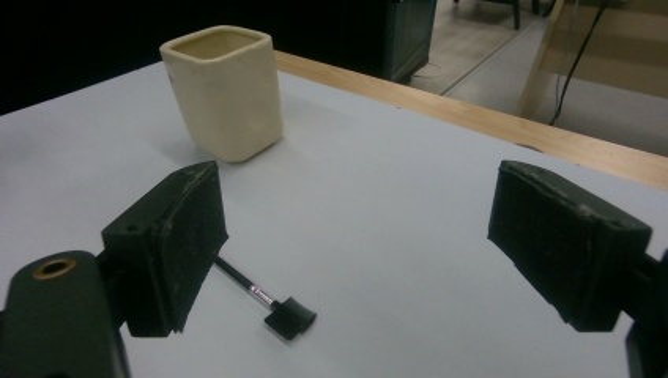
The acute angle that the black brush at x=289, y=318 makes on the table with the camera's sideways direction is 34°.
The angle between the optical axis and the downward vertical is 49°.
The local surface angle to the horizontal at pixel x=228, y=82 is 90°.
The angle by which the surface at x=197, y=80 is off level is 90°.
